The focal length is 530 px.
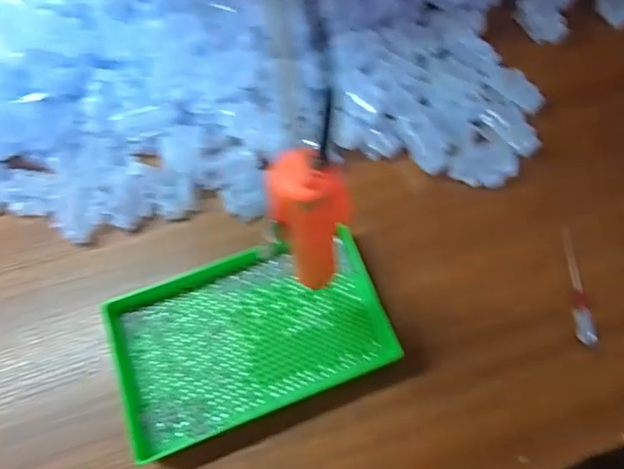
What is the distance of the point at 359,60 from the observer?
0.585 metres

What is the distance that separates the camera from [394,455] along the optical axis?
48.8 cm

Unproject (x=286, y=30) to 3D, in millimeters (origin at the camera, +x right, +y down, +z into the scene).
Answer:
(-28, -227, 576)

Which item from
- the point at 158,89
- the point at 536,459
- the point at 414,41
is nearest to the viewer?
the point at 536,459

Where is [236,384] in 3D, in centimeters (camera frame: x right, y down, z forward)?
(-6.8, 13.4, 49.2)

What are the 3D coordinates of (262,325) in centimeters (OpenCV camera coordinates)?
(-4.7, 8.5, 51.1)

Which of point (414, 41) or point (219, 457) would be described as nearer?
point (219, 457)

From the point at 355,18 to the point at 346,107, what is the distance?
0.397ft

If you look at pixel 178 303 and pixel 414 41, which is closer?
pixel 178 303

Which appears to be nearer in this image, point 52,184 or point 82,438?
point 82,438

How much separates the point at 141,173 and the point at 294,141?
16.4 centimetres

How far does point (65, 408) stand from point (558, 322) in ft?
1.535

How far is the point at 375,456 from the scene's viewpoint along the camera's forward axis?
486mm

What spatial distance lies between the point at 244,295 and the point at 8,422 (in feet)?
0.766

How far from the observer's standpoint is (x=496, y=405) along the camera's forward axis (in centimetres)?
50.4

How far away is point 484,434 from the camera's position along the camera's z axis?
49.6 centimetres

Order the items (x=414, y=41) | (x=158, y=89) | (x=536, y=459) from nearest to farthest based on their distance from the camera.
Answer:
1. (x=536, y=459)
2. (x=158, y=89)
3. (x=414, y=41)

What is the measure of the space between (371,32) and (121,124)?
0.305m

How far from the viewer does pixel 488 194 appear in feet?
1.825

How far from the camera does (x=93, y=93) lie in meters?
0.560

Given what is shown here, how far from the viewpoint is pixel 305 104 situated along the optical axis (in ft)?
1.861

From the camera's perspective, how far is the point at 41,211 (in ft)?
1.825

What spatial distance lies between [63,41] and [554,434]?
60.5cm
